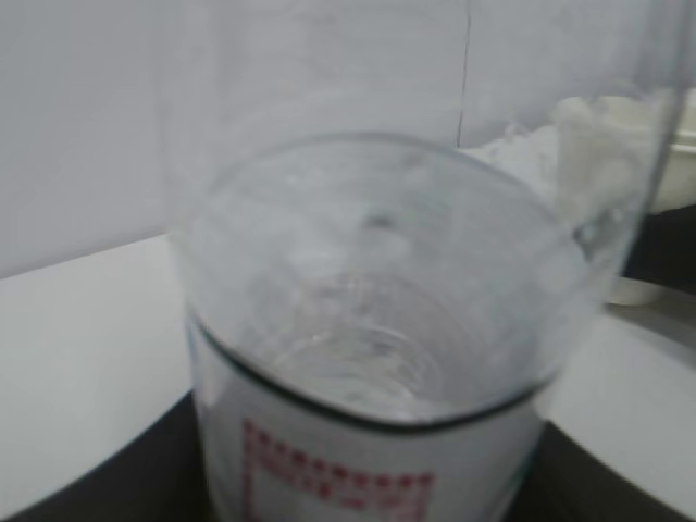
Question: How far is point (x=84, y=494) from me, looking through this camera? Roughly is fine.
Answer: 0.07 m

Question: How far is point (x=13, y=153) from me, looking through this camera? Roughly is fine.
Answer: 0.28 m

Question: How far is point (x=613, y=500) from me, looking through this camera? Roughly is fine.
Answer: 0.07 m

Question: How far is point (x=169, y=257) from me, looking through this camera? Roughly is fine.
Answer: 0.31 m

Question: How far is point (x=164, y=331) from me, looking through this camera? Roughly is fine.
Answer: 0.25 m

